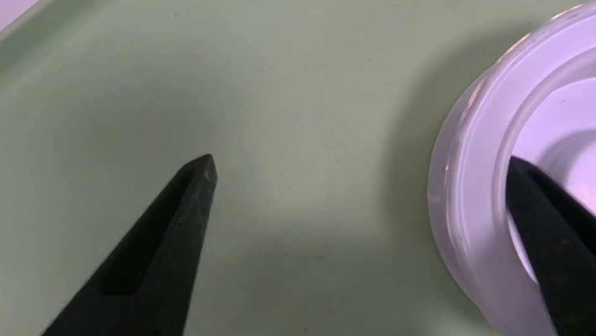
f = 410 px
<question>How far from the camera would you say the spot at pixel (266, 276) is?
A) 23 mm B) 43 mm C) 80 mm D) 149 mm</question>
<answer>D</answer>
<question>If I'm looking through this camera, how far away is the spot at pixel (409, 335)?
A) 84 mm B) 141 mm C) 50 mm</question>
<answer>B</answer>
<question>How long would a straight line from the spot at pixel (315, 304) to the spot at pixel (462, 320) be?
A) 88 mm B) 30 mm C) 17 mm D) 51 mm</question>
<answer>D</answer>
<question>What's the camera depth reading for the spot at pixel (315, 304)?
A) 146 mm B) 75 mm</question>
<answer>A</answer>
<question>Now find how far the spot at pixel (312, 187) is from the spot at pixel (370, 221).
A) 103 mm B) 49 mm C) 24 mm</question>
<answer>C</answer>
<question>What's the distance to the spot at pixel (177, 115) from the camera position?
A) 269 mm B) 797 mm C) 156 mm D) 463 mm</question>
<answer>C</answer>
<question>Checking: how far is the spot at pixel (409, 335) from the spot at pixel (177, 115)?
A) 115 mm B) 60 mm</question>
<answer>A</answer>
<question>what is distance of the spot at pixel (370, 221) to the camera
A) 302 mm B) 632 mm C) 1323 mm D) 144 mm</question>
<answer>D</answer>
